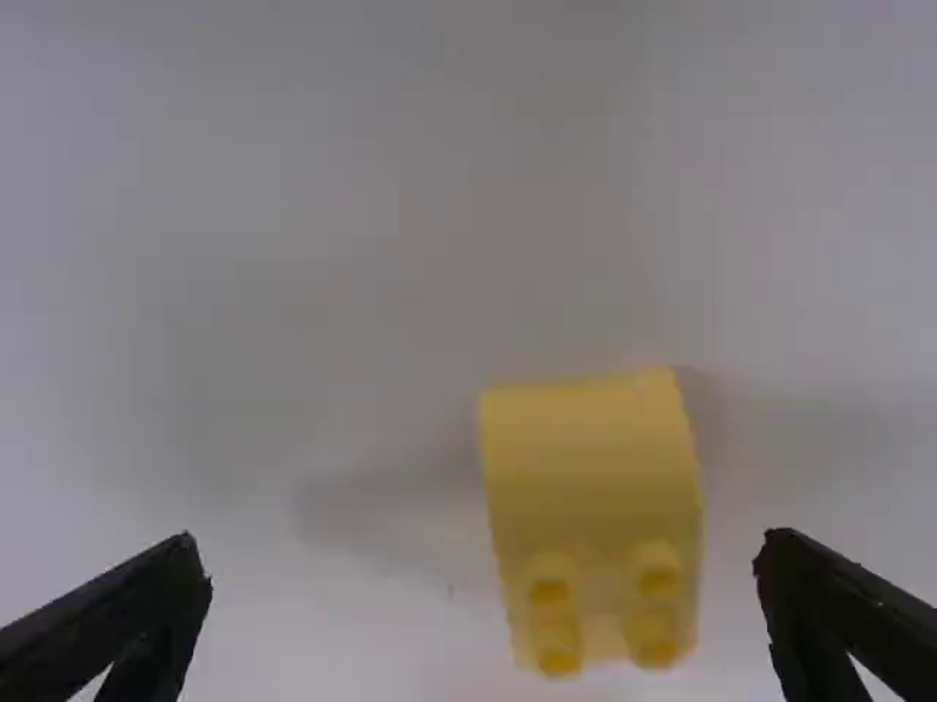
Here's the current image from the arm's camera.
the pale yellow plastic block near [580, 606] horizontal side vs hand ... Right.
